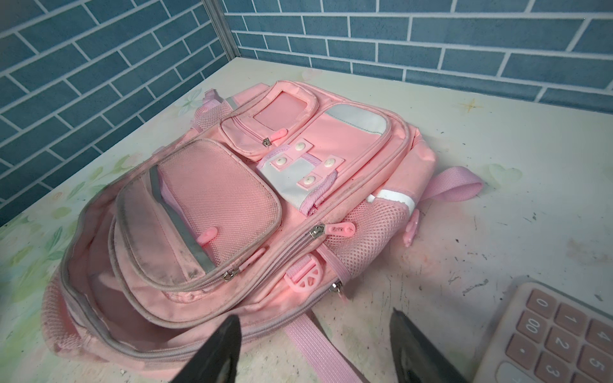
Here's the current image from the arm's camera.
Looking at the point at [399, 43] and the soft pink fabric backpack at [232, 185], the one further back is the point at [399, 43].
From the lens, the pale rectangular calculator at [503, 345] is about 17 centimeters away.
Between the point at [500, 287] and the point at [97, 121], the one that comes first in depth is the point at [500, 287].
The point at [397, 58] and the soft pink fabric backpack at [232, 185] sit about 41 centimeters from each other.
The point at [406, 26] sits 39 centimeters from the camera.
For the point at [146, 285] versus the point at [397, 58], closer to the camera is the point at [146, 285].
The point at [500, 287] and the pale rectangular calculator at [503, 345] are 5 centimeters apart.
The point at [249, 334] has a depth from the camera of 16 centimeters.
